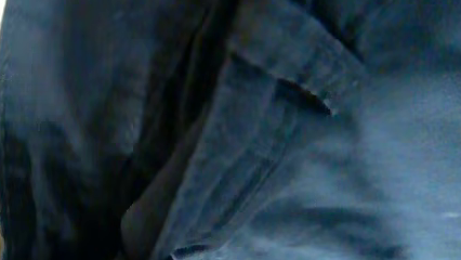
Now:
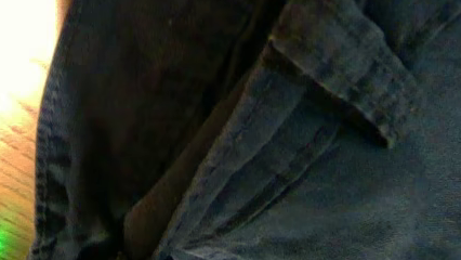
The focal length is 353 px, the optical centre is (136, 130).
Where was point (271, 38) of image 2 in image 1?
moved
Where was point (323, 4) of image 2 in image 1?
moved
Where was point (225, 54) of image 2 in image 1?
moved
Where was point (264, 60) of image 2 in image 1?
moved
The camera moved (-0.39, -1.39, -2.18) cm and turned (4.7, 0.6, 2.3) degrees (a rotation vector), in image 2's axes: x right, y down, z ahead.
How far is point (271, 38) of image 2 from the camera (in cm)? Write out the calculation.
Same point in image 1: it moved, so can't triangulate
Depth ~ 8.8 cm
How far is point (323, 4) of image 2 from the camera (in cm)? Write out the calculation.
Same point in image 1: it moved, so can't triangulate
Depth ~ 8.4 cm
